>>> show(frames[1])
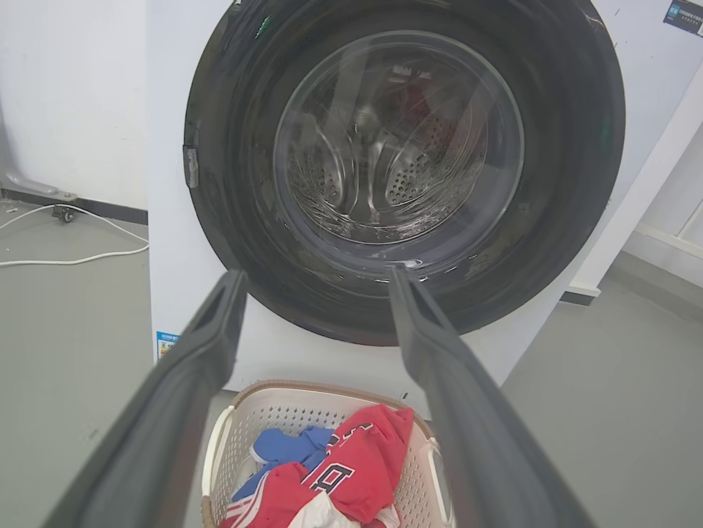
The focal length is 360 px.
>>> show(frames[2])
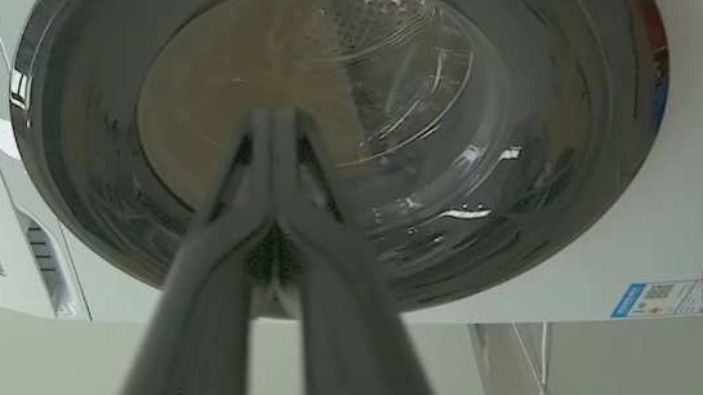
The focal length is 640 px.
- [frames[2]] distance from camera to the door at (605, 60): 18 inches.
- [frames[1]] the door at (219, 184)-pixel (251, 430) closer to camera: The door at (219, 184).
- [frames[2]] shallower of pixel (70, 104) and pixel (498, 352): Pixel (70, 104).
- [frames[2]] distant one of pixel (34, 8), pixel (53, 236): Pixel (53, 236).
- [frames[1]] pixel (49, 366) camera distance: 25 inches.
